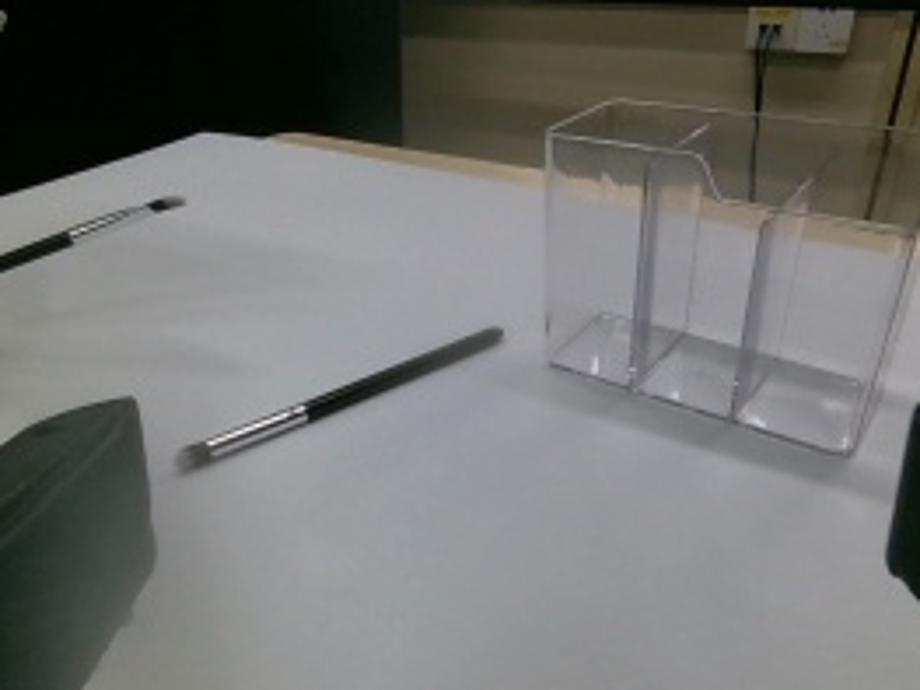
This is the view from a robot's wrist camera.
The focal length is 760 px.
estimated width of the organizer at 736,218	126 millimetres.
